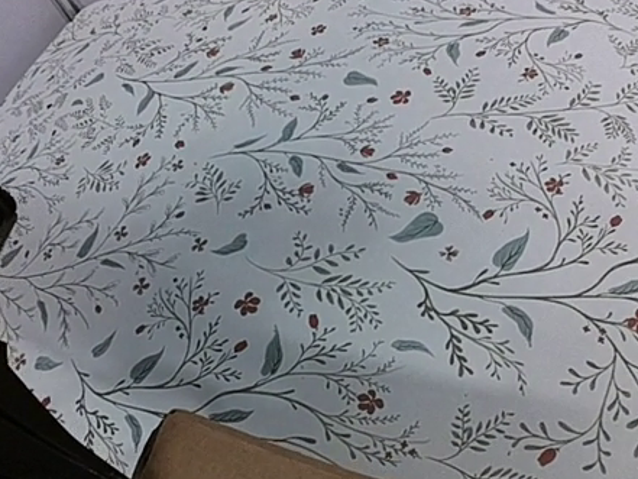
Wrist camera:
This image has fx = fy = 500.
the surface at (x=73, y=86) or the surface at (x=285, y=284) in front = The surface at (x=285, y=284).
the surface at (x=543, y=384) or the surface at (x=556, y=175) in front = The surface at (x=543, y=384).
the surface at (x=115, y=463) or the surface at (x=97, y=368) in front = The surface at (x=115, y=463).
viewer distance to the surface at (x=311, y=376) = 28.1 cm.
